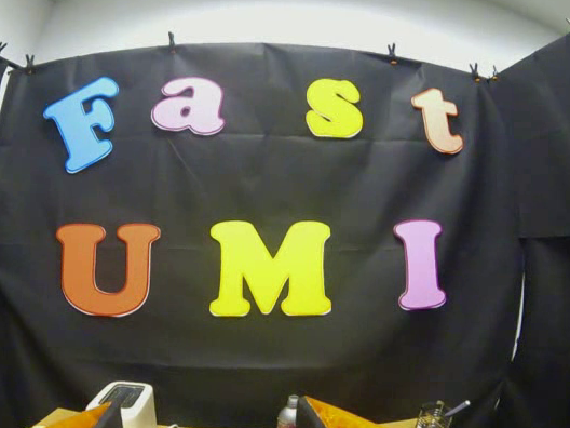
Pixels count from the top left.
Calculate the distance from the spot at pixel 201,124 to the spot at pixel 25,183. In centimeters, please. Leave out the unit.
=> 48.6
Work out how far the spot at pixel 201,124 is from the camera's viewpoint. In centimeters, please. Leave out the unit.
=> 78.2
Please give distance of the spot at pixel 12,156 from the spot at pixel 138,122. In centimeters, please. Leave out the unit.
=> 37.5
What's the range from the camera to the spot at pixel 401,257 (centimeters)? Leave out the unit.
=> 79.6
